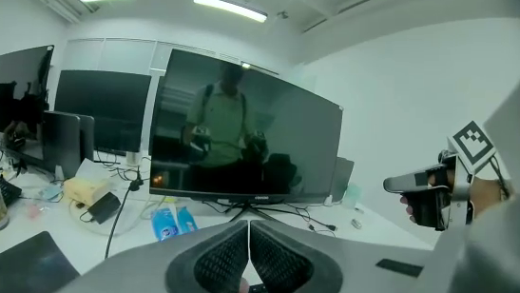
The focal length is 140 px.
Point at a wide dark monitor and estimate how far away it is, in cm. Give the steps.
Pixel: (273, 135)
Endpoints: (238, 200), (253, 69)
Size in the image = sqrt((253 - 238)^2 + (200 - 69)^2) = 132 px
Actual size: about 36.1 cm
Depth = focal length * actual size / size in the image = 140 * 36.1 / 132 = 38.3 cm
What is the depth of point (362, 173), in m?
1.30
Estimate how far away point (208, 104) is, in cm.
33.3
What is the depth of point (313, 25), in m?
2.46
